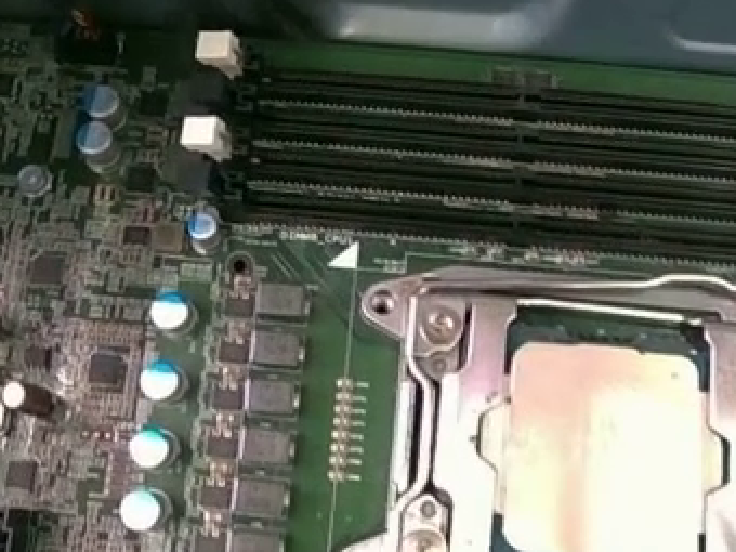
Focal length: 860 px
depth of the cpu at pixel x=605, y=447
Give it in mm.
175 mm

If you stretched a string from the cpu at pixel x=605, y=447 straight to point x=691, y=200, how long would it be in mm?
60 mm

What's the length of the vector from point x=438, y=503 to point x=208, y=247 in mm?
75 mm

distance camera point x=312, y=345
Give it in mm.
188 mm

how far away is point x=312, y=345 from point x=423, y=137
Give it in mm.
53 mm

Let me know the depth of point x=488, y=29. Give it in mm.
205 mm

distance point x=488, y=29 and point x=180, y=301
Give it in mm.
96 mm

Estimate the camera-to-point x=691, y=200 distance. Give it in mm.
195 mm

